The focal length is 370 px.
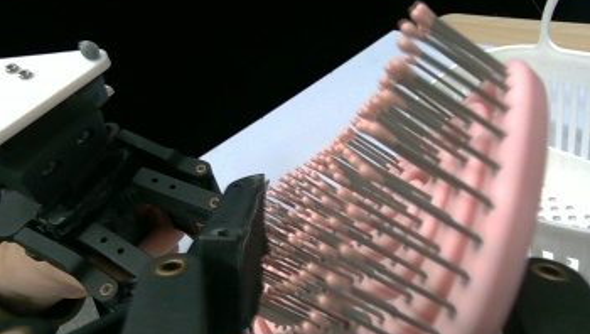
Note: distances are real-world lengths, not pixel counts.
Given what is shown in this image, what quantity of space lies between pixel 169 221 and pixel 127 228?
0.086ft

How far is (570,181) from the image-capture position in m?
0.239

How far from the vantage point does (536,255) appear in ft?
0.467

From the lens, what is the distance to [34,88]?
0.474 ft

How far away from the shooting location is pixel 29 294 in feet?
0.714

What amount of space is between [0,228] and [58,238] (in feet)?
0.089

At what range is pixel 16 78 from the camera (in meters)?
0.148

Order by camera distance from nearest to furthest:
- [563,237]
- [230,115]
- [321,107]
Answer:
[563,237]
[321,107]
[230,115]

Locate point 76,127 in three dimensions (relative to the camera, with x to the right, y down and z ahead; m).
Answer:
(-0.095, -0.017, 0.161)

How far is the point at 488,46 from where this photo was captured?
0.430 meters

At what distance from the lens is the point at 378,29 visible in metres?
1.161

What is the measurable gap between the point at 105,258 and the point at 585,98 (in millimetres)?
266

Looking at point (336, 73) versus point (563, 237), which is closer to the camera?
point (563, 237)

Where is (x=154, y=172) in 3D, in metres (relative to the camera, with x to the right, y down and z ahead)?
(-0.071, 0.003, 0.186)

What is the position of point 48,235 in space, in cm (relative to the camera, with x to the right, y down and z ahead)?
(-11.2, 3.1, 16.6)

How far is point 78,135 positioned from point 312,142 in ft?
0.947

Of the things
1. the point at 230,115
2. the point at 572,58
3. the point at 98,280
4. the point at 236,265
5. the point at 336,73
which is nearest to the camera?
the point at 236,265

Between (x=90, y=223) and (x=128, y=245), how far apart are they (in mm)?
25

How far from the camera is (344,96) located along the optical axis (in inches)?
18.62

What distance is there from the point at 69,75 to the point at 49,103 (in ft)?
0.046

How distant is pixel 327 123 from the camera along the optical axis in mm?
445

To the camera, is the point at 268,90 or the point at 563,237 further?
the point at 268,90
